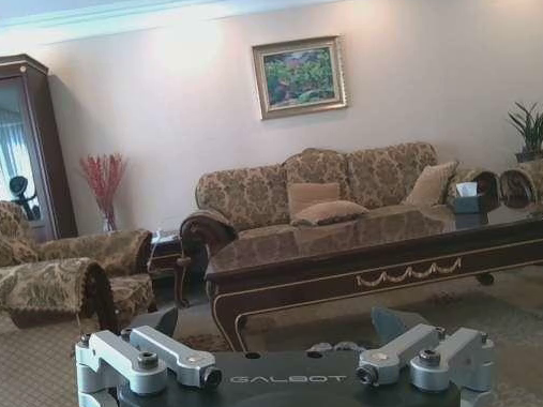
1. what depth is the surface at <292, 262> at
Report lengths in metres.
Roughly 1.72m
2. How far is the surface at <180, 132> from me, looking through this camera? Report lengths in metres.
Roughly 3.80m
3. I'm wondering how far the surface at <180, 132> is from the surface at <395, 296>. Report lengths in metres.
Roughly 2.33m
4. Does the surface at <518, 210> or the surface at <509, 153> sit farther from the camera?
The surface at <509, 153>
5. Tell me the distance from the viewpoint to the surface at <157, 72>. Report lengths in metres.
Roughly 3.76m
